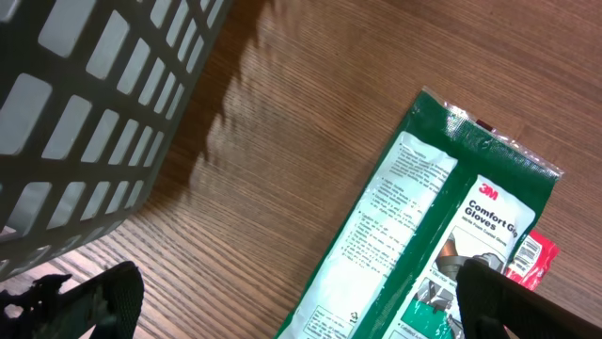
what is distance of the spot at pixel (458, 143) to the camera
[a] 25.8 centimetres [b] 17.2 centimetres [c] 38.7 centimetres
[a] 25.8 centimetres
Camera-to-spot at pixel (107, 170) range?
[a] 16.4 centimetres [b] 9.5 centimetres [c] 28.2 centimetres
[a] 16.4 centimetres
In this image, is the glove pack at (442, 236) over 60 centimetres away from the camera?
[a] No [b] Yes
[a] No
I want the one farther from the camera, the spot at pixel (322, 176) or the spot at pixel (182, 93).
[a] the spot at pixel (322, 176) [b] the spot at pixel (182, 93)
[a] the spot at pixel (322, 176)
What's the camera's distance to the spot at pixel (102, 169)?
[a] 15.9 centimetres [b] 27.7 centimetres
[a] 15.9 centimetres
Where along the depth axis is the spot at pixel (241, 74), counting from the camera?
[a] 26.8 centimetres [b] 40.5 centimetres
[a] 26.8 centimetres
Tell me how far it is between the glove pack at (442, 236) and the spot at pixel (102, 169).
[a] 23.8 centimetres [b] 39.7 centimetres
[a] 23.8 centimetres
